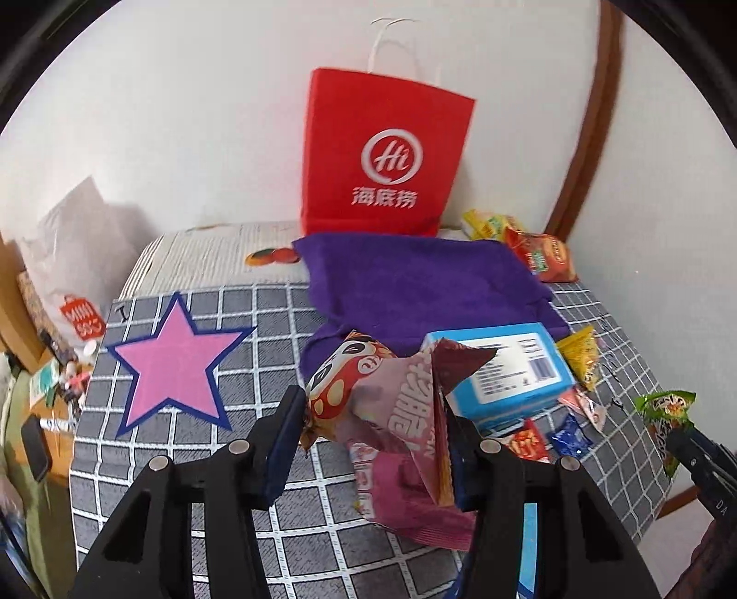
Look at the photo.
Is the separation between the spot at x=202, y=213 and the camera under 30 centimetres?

No.

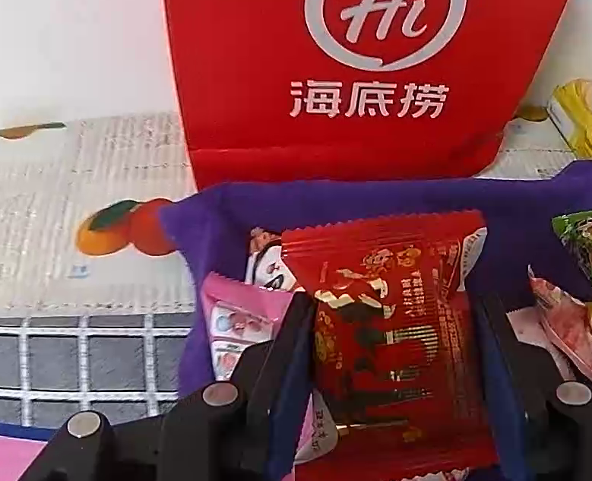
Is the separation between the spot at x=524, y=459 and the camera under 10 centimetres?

Yes.

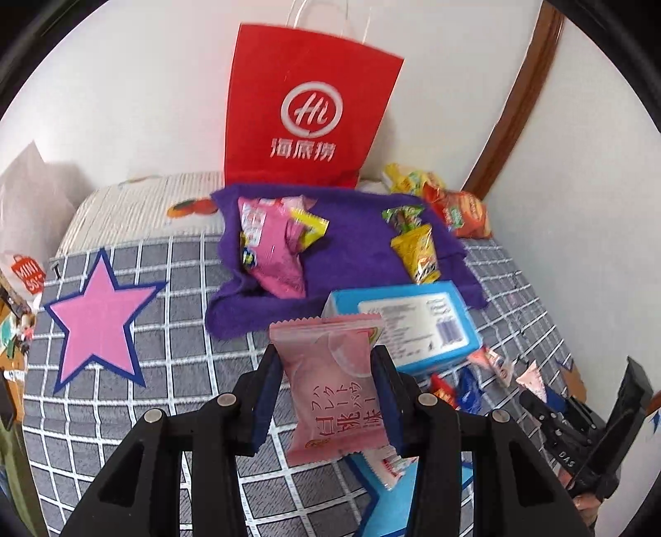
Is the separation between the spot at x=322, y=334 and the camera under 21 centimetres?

Yes.

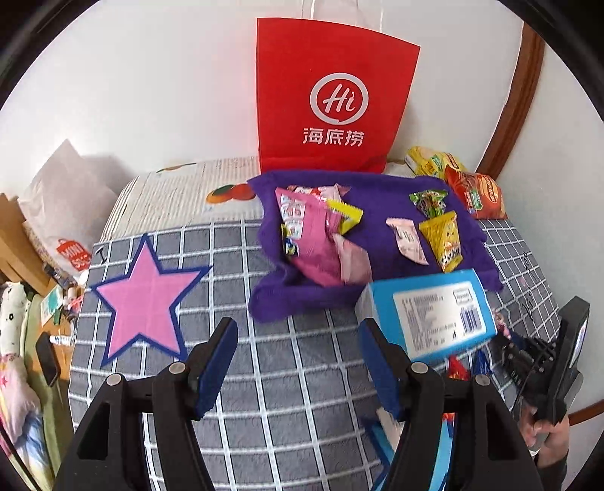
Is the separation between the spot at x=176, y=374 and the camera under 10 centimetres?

Yes.

